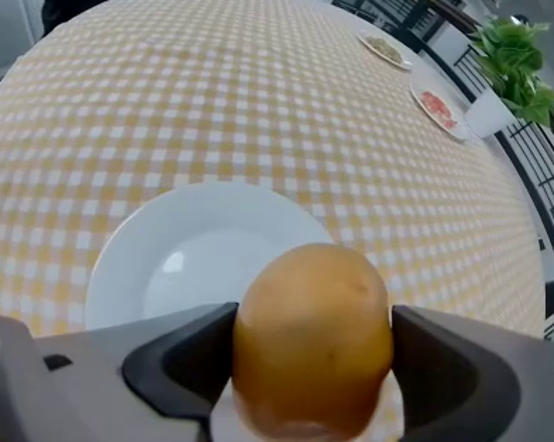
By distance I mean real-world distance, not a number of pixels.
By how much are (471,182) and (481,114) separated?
0.246 metres

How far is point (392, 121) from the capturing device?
0.237m

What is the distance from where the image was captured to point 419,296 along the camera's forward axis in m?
0.150

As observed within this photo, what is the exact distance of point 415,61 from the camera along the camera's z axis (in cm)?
41.3

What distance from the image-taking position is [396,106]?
0.850ft

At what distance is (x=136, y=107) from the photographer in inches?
6.06

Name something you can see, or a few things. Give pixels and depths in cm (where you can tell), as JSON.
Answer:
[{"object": "white plate", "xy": [181, 261], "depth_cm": 12.2}, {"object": "golden-brown potato", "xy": [315, 342]}]

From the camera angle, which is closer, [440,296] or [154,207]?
[154,207]

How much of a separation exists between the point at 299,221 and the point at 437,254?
14.8 centimetres

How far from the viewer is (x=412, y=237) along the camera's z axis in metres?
0.172

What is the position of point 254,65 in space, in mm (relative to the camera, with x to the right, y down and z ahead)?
(-31, -177, 210)

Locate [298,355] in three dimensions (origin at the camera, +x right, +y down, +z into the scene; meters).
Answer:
(0.006, 0.047, 0.068)

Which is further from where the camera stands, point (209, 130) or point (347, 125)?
point (347, 125)

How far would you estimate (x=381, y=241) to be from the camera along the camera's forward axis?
6.36 inches

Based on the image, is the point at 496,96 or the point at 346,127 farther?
the point at 496,96

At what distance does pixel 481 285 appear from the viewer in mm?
174

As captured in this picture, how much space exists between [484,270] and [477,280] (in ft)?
0.089

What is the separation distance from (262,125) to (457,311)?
256mm
